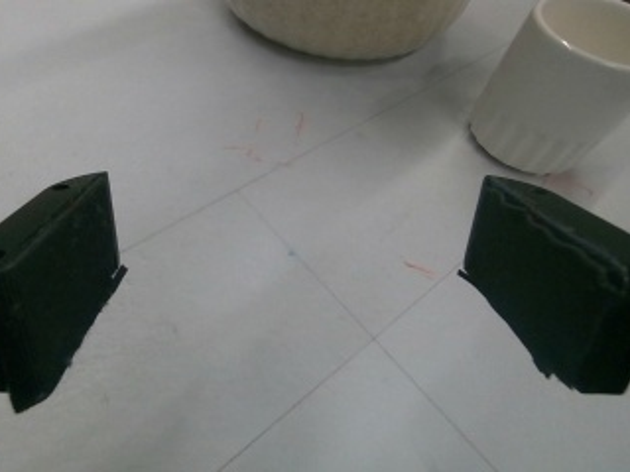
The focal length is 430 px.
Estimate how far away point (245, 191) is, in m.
0.207
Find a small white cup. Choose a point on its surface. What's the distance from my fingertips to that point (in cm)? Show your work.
Where the fingertips would meet: at (282, 217), depth ≈ 10.8 cm
Small white cup: at (569, 73), depth ≈ 18.1 cm
Forward = object depth - fingertip depth = 18.1 - 10.8 = 7.3 cm
Right of the fingertips ≈ 12.6 cm
Down from the fingertips ≈ -6.5 cm
Straight-line distance = √(forward² + right² + down²) = √(7.3² + 12.6² + (-6.5)²) = 15.9 cm
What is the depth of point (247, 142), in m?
0.226
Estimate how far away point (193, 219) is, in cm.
19.5
